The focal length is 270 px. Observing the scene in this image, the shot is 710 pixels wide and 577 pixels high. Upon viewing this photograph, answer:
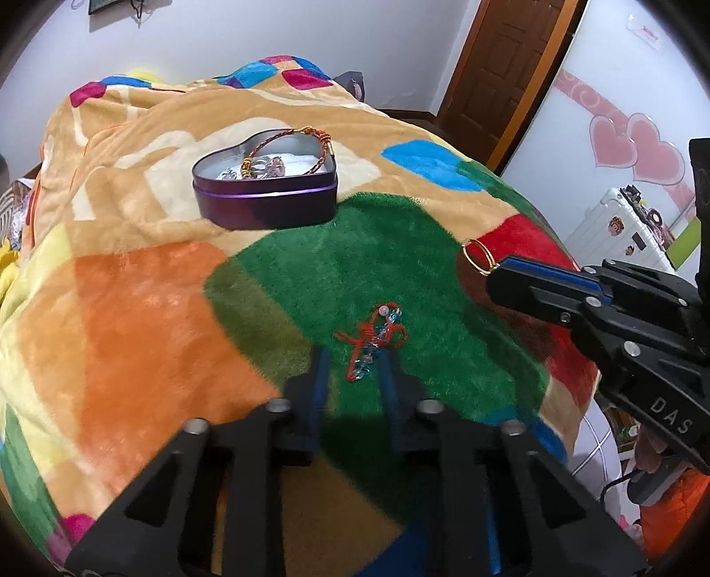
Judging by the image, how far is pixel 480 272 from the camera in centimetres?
16.3

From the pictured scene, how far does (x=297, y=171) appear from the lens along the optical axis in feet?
0.557

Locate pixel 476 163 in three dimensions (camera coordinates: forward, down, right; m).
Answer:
(0.301, -0.159, 0.156)

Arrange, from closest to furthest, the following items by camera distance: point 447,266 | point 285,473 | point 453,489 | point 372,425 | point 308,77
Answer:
point 453,489 → point 285,473 → point 372,425 → point 447,266 → point 308,77

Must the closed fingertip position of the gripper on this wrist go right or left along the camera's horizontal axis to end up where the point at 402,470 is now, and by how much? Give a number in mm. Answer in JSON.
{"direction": "right", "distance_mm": 18}

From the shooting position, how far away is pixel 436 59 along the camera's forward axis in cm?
143.5

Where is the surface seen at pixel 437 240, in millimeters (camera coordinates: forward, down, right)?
(171, -30, 53)

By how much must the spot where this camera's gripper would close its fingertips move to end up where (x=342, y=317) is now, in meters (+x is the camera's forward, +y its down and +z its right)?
(0.001, -0.020, -0.006)

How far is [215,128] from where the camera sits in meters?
0.221

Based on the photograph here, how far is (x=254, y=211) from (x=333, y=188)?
4.9 cm

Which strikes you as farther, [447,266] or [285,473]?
[447,266]

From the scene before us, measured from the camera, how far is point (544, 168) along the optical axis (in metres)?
0.846

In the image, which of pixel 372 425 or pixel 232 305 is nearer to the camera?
pixel 372 425

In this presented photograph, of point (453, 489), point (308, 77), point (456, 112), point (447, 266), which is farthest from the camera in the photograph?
point (456, 112)

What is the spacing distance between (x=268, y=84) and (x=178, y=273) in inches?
25.55

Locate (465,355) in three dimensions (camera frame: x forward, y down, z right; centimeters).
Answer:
(12.7, 3.5, 5.5)

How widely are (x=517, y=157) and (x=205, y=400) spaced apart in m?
1.303

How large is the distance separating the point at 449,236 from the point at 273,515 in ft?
0.581

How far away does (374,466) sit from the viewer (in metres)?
0.087

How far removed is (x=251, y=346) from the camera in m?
0.107

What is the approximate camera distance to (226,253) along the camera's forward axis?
5.69 inches

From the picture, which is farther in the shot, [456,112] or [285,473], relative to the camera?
[456,112]

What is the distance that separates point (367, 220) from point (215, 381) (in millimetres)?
131

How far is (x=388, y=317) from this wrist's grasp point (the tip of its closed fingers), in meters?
0.026

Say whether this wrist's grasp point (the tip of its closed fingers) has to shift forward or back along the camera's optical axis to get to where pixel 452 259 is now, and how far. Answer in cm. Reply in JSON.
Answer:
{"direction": "forward", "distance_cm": 3.4}

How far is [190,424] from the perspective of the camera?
0.062 m

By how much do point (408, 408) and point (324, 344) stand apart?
5.3 cm
